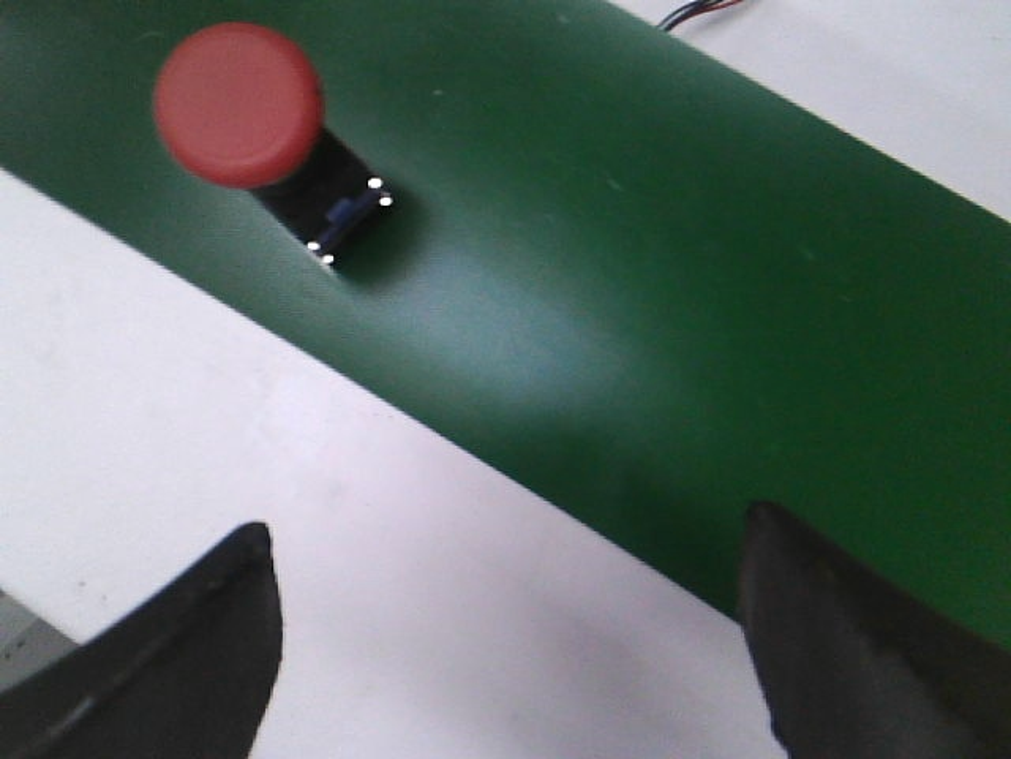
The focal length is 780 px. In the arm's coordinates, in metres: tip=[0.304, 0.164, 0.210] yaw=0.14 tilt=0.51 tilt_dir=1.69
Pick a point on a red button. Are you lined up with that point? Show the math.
Red button: at (237, 90)
Where the gripper would land: (511, 514)
Offset right in the image ≈ -0.052 m
Offset up in the image ≈ 0.089 m
Image right, in the arm's axes = (cos(yaw), sin(yaw)) = (cos(0.14), sin(0.14)) = (0.990, 0.140)
Image up, in the arm's axes = (-sin(yaw), cos(yaw)) = (-0.140, 0.990)
Move = offset right * image right + offset up * image up = -0.052 * (0.990, 0.140) + 0.089 * (-0.140, 0.990) = (-0.064, 0.081) m
New position = tip + move = (0.304, 0.164) + (-0.064, 0.081) = (0.240, 0.245) m
Distance to move = sqrt((-0.064)^2 + 0.081^2) = 0.103 m
Lined up (within 0.02 m)? 0.103 >= 0.02, so no
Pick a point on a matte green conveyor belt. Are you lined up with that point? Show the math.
Matte green conveyor belt: at (665, 296)
Where the gripper would land: (511, 514)
Offset right in the image ≈ 0.049 m
Offset up in the image ≈ 0.070 m
Image right, in the arm's axes = (cos(yaw), sin(yaw)) = (cos(0.14), sin(0.14)) = (0.990, 0.140)
Image up, in the arm's axes = (-sin(yaw), cos(yaw)) = (-0.140, 0.990)
Move = offset right * image right + offset up * image up = 0.049 * (0.990, 0.140) + 0.070 * (-0.140, 0.990) = (0.039, 0.076) m
New position = tip + move = (0.304, 0.164) + (0.039, 0.076) = (0.343, 0.240) m
Distance to move = sqrt(0.039^2 + 0.076^2) = 0.085 m
Lined up (within 0.02 m)? 0.085 >= 0.02, so no
